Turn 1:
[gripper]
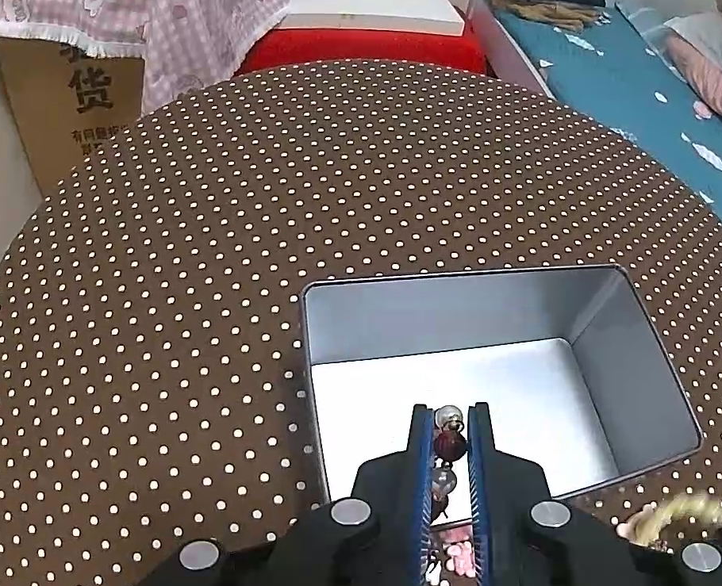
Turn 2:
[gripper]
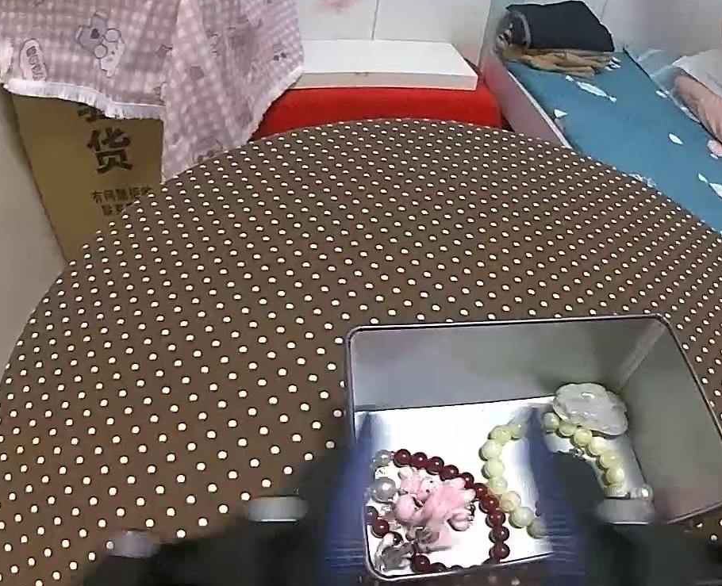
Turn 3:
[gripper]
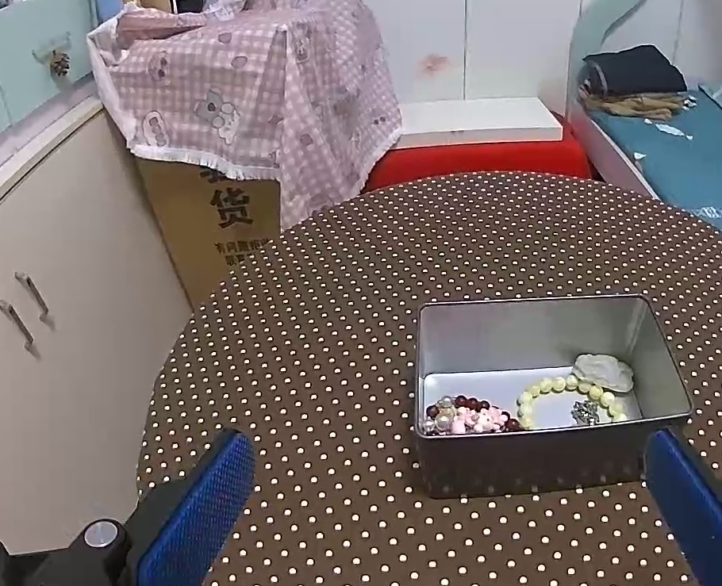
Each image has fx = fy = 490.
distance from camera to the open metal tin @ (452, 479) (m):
0.25
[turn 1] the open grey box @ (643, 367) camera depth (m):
0.19
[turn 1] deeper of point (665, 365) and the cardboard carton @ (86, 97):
cardboard carton @ (86, 97)
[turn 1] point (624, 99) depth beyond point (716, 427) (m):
0.81
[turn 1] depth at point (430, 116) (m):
0.38
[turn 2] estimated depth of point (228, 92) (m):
0.90
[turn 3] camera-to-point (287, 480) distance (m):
0.30
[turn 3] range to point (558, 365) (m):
0.32
